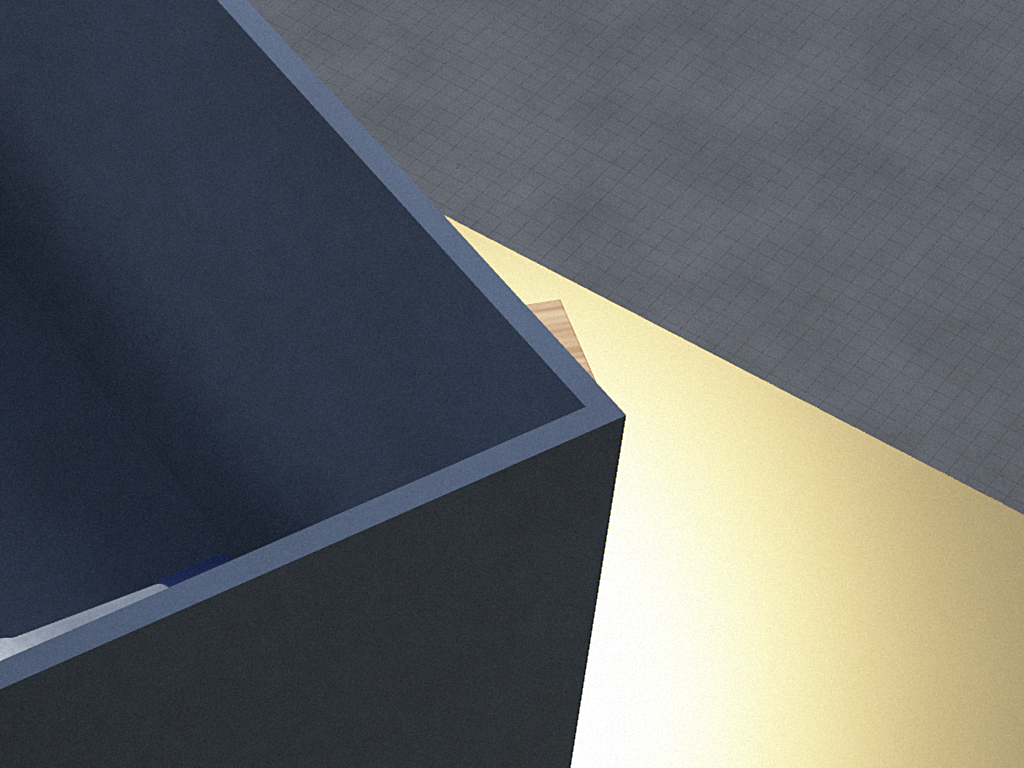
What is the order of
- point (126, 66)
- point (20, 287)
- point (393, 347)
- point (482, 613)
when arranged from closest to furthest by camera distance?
1. point (482, 613)
2. point (393, 347)
3. point (126, 66)
4. point (20, 287)

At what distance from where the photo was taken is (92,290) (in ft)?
2.912

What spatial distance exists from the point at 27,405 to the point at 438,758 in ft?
0.715

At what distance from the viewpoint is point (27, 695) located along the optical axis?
24.72 inches

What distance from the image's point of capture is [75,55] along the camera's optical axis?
84.1cm

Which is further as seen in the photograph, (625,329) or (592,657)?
(625,329)

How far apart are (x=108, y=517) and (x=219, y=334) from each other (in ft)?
0.242

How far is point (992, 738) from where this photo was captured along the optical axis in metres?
0.854

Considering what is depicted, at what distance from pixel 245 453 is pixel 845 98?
1462 mm

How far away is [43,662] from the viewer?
62.7 cm

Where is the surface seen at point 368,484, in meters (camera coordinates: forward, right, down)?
(0.785, -0.032, 0.023)

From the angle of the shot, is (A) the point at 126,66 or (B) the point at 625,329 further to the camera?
(B) the point at 625,329

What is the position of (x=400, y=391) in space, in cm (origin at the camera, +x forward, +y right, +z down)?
(75.3, -2.4, 0.2)

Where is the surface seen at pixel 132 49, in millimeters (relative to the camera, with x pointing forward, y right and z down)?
(810, -88, -78)

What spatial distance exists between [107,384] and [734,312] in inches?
48.57

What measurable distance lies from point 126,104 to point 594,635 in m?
0.175

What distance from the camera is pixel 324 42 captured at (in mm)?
2256

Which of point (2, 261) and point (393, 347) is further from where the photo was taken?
point (2, 261)

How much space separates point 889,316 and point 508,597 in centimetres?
144.1

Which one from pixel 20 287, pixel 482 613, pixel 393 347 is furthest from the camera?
pixel 20 287

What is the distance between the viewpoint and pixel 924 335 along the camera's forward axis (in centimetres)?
211.2

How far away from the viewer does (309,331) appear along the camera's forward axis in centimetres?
78.2

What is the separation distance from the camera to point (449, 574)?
68.3cm
